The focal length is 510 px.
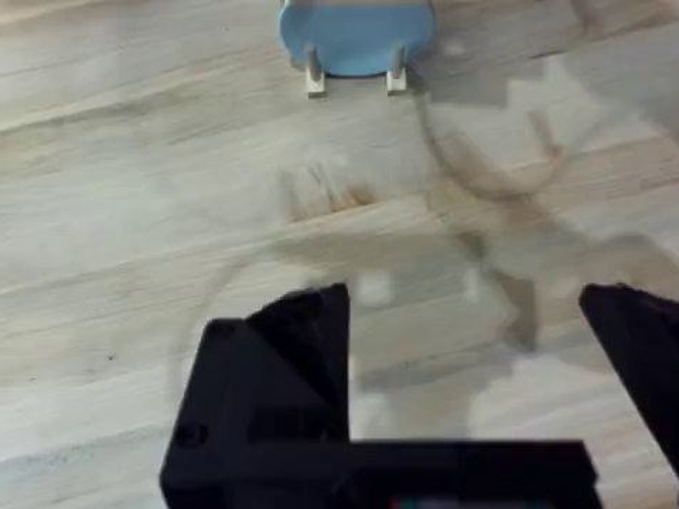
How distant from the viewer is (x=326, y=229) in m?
0.44

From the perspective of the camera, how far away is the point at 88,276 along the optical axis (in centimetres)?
44.5

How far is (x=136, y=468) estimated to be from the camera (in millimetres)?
437

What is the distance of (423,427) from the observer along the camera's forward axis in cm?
43.2

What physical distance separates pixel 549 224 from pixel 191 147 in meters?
0.31

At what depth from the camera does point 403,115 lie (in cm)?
44.5

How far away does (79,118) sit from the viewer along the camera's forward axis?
451 mm

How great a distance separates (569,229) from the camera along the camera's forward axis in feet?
1.43

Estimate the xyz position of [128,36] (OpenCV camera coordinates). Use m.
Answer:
(-0.184, -0.190, 0.454)

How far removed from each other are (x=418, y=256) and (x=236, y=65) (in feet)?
0.75

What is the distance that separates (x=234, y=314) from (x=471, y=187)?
0.23 m

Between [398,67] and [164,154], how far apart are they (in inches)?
8.29

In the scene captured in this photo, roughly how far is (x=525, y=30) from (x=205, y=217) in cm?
32.0

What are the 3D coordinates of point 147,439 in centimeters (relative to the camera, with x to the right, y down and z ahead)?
(-16.2, 15.6, 43.8)

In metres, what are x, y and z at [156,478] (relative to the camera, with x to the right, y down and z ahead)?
(-0.155, 0.190, 0.437)

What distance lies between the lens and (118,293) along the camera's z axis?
44.4 cm

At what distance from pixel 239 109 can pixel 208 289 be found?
0.16 meters

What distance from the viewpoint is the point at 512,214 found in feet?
1.44
